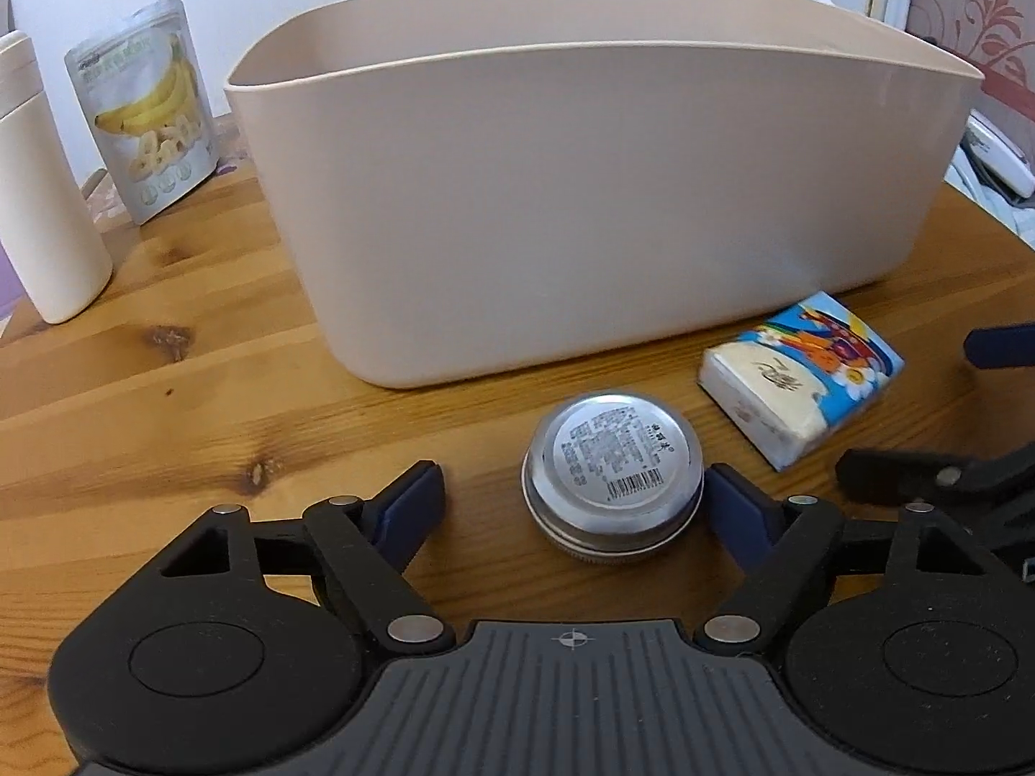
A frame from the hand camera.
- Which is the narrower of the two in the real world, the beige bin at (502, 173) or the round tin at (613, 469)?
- The round tin
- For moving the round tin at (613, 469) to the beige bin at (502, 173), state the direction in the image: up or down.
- Up
